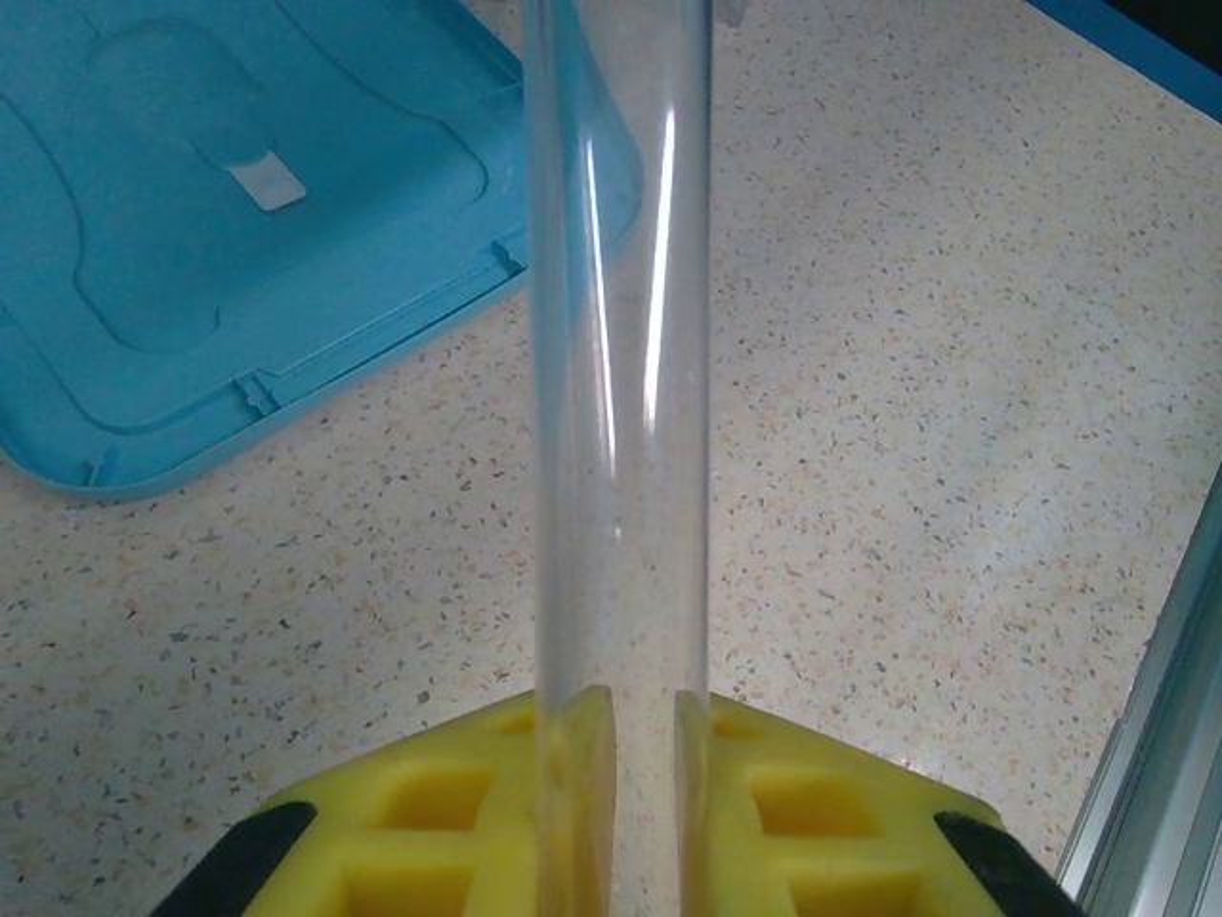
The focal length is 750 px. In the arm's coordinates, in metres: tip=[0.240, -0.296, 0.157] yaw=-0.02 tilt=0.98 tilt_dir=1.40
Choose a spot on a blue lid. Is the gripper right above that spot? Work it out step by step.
Blue lid: at (260, 195)
Spot straight below the gripper: (522, 799)
Offset right in the image ≈ -0.115 m
Offset up in the image ≈ 0.209 m
Image right, in the arm's axes = (cos(yaw), sin(yaw)) = (cos(-0.02), sin(-0.02)) = (1.000, -0.020)
Image up, in the arm's axes = (-sin(yaw), cos(yaw)) = (0.020, 1.000)
Move = offset right × image right + offset up × image up = -0.115 × (1.000, -0.020) + 0.209 × (0.020, 1.000) = (-0.111, 0.211) m
Goal = tip + move = (0.240, -0.296) + (-0.111, 0.211) = (0.129, -0.085) m
Distance to move = √((-0.111)² + 0.211²) = 0.238 m
Lined up (within 0.02 m)? 0.238 ≥ 0.02, so no
